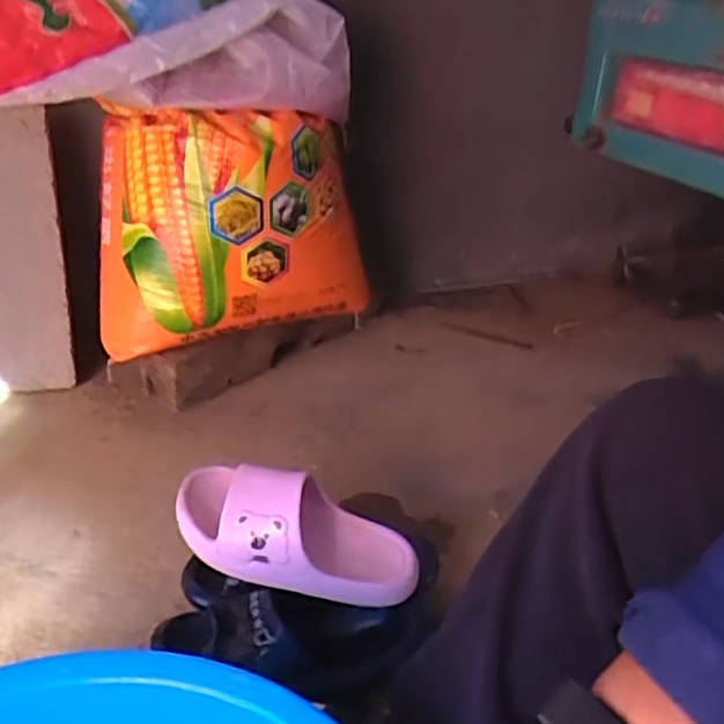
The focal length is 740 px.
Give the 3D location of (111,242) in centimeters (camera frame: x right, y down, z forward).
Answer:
(-35.3, -16.9, 104.6)

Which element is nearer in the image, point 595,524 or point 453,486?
point 595,524

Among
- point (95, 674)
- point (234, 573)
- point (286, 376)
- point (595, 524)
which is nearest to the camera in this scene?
point (595, 524)

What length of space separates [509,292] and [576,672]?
45.11 inches

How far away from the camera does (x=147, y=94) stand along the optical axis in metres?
0.950

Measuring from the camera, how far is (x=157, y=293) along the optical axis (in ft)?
3.398

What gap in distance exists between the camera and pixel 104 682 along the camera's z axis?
521 millimetres

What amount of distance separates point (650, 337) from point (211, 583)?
1067 mm

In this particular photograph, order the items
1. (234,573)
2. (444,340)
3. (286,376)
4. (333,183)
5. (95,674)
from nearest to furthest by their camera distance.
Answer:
1. (95,674)
2. (234,573)
3. (333,183)
4. (286,376)
5. (444,340)

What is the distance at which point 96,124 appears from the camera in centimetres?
102.5

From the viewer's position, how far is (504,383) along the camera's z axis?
1.214 metres

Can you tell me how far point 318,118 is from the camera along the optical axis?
102.9 centimetres

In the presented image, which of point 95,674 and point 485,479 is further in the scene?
point 485,479

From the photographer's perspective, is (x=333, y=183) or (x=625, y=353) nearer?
(x=333, y=183)

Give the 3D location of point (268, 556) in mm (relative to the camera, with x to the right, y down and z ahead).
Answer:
(-88, 183, 699)

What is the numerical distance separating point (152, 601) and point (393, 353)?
63.6cm

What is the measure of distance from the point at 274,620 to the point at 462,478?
16.62 inches

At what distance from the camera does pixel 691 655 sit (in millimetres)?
293

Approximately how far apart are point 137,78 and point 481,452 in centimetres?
68.2

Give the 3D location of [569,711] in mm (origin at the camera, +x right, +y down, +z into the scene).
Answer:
(88, 148, 314)

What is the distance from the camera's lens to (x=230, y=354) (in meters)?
1.152

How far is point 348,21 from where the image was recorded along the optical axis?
0.998 meters

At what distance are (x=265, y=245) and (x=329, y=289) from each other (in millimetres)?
162
